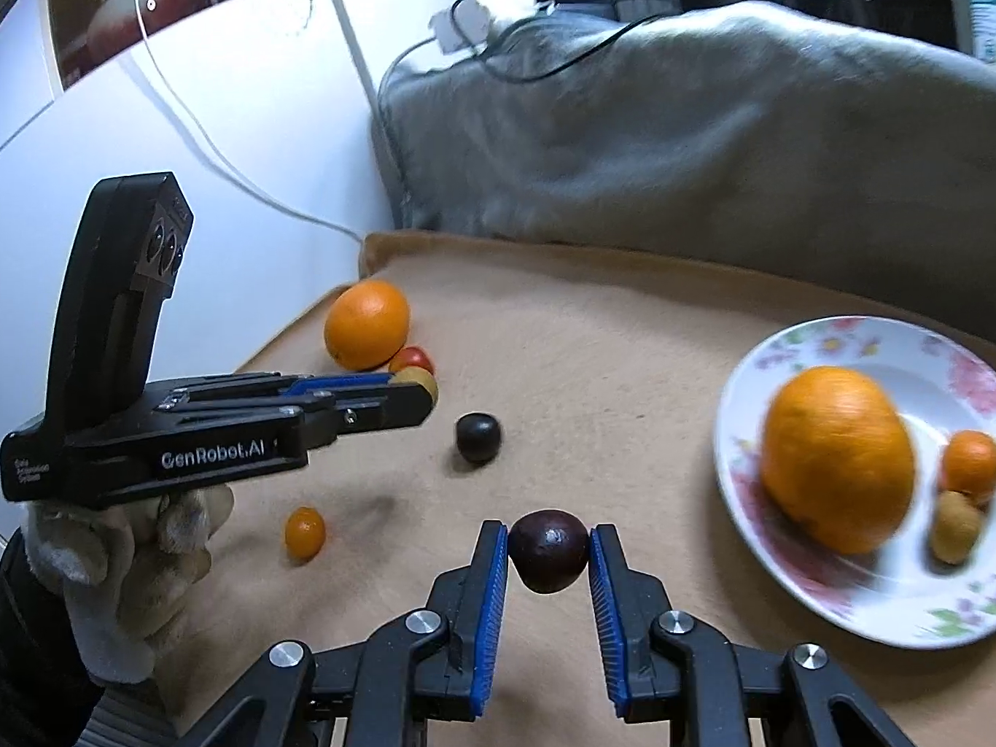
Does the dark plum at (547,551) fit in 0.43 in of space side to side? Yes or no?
no
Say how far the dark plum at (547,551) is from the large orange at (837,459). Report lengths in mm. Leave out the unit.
94
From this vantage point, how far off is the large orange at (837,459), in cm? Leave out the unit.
11.9
